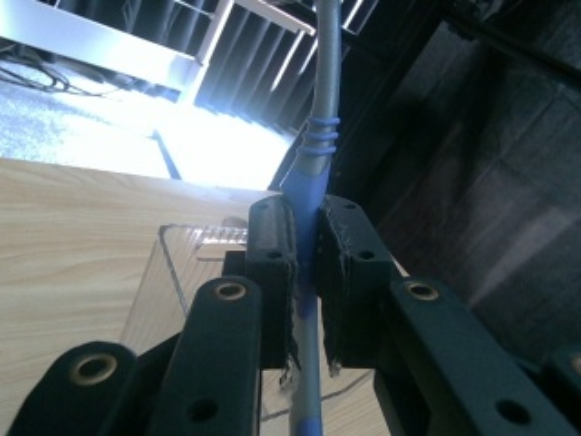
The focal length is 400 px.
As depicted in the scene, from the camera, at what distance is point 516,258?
4.053 ft

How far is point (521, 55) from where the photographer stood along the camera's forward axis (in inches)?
45.78

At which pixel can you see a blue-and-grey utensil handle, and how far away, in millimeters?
(307, 191), 100 millimeters

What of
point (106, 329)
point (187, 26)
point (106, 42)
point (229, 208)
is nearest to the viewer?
point (106, 329)

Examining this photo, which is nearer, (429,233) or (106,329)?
(106,329)

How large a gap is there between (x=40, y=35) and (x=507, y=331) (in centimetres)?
181.1

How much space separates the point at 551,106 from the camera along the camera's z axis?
1176 mm

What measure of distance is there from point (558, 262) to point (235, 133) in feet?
5.732

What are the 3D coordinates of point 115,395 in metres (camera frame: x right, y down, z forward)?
(-0.023, 0.023, 0.050)

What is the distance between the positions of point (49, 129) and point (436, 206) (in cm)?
144.1

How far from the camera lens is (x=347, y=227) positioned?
3.58 inches

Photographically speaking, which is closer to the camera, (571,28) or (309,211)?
(309,211)

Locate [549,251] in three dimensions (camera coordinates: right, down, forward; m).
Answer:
(0.743, 0.097, 1.179)

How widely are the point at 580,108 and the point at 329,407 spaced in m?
1.209

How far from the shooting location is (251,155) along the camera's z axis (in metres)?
2.203

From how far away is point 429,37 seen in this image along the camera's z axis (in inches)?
53.65

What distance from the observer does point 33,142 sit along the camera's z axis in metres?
1.318

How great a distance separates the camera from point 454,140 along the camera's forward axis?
4.483 ft
